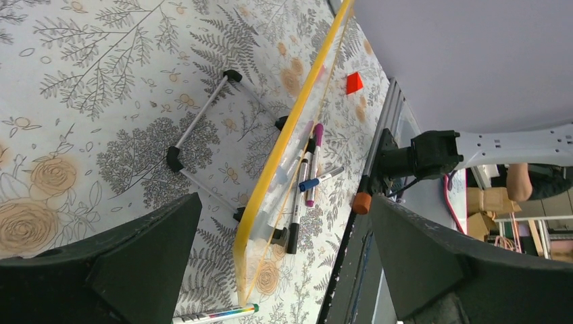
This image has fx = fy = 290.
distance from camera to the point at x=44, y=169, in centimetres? About 21.6 cm.
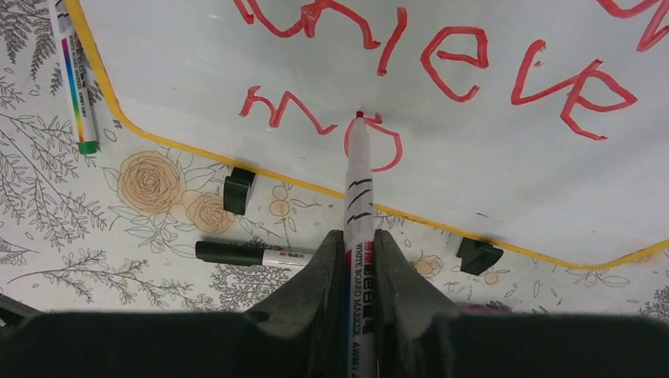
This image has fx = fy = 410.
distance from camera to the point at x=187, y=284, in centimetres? About 27.6 cm.
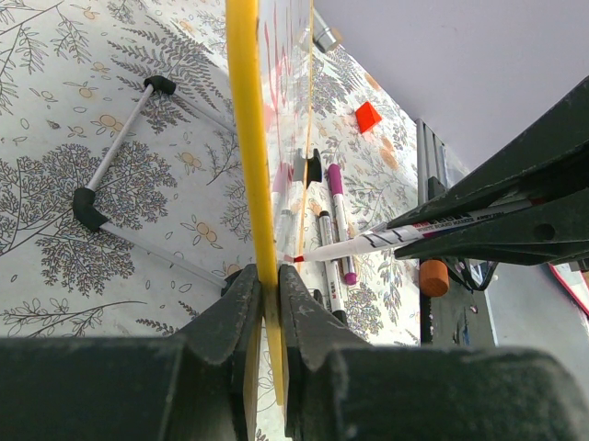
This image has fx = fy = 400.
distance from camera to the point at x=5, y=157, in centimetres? About 19.7 cm.
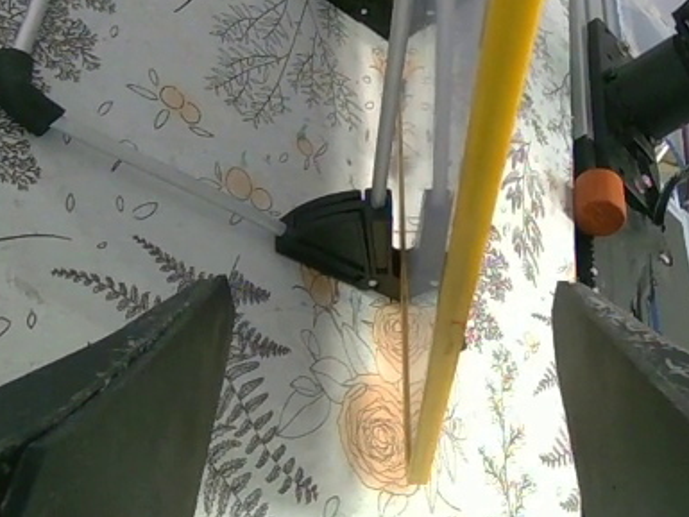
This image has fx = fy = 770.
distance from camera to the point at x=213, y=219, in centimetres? About 25.3 cm.
